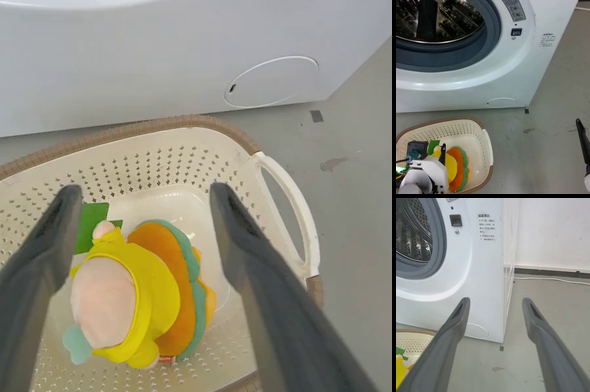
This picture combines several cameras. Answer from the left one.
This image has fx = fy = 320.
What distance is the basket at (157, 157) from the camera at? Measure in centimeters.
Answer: It's roughly 35.9 cm from the lens.
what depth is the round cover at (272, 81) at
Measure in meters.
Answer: It's roughly 0.404 m from the lens.
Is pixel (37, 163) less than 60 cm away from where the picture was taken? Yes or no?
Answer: Yes.
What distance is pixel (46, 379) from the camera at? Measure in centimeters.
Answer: 30.4 cm from the camera.
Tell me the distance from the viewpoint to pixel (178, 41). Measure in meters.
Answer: I'd estimate 0.298 m.
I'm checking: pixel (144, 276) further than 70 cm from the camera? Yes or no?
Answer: No.
